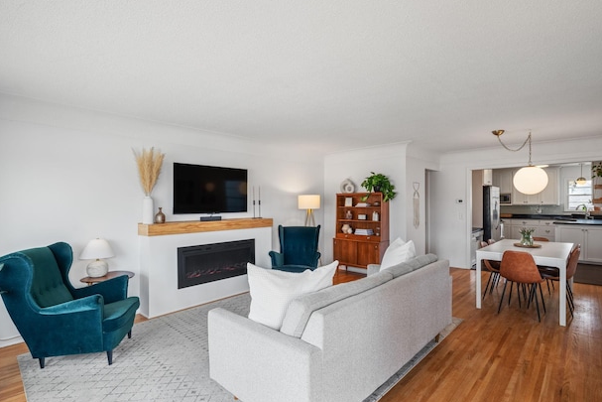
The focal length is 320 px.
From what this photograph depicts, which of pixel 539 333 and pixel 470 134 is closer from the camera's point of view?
pixel 539 333

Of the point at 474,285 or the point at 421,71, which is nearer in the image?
the point at 421,71

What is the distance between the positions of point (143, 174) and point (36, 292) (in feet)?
5.53

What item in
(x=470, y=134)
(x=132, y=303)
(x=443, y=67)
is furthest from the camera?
(x=470, y=134)

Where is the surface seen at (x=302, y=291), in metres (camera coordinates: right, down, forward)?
(0.01, 0.58, 2.08)

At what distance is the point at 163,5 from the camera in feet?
5.36

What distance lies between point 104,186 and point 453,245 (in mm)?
6099

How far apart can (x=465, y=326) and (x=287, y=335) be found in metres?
2.56

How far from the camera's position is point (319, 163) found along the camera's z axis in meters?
6.61

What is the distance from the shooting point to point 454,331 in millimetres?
3371

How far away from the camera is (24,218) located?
10.5 feet

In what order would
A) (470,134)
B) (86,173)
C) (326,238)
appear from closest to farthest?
1. (86,173)
2. (470,134)
3. (326,238)

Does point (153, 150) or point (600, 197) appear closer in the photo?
point (153, 150)

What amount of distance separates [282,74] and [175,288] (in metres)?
3.01

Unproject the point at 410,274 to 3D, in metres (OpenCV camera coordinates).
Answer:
(0.89, 0.60, 2.64)

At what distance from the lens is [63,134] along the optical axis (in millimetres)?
3445

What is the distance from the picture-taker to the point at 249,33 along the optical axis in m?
1.90

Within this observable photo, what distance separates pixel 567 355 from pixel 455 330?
0.91 metres

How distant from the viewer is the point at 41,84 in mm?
2775

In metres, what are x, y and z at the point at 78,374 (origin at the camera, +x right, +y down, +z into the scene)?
(-1.77, 1.38, 2.61)

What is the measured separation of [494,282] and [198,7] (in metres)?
5.28

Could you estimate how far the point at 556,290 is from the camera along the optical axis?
483 centimetres

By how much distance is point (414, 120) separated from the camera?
13.0 feet
